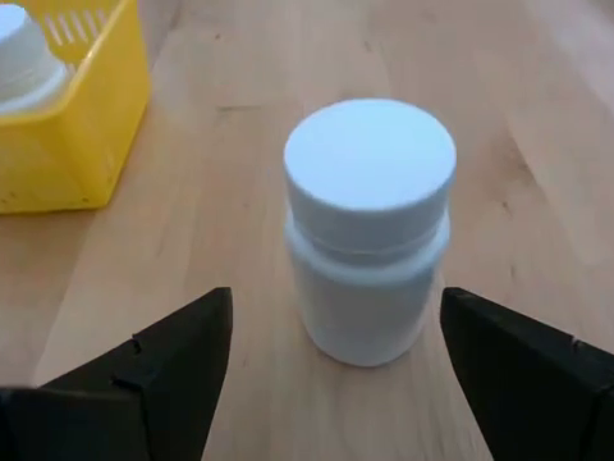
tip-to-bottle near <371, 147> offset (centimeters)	0.6 right / 4.1 up / 0.4 back
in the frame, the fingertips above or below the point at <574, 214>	below
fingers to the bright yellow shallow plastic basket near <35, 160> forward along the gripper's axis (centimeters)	5.5
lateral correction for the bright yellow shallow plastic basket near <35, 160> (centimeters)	10.6 left
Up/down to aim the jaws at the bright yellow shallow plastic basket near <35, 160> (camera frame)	up
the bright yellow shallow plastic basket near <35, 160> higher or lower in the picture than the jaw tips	higher
